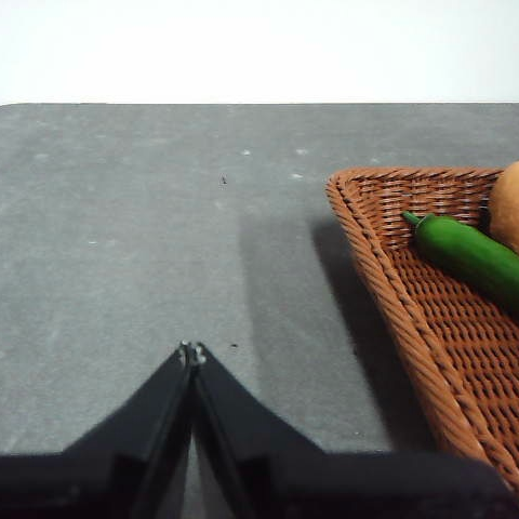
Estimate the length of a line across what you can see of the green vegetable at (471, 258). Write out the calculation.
Real span ≈ 3.2 cm
Edges: (459, 278), (486, 236)
Span in pixels = √((486 - 459)² + (278 - 236)²) = 50 px
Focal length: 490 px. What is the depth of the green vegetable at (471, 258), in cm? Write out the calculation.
Depth = focal length · real span / span in pixels = 490 · 3.2 / 50 = 31.4 cm
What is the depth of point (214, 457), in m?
0.09
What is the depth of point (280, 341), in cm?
30.4
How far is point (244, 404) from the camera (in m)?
0.10
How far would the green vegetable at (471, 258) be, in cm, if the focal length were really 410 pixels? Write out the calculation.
Depth = focal length · real span / span in pixels = 410 · 3.2 / 50 = 26.2 cm
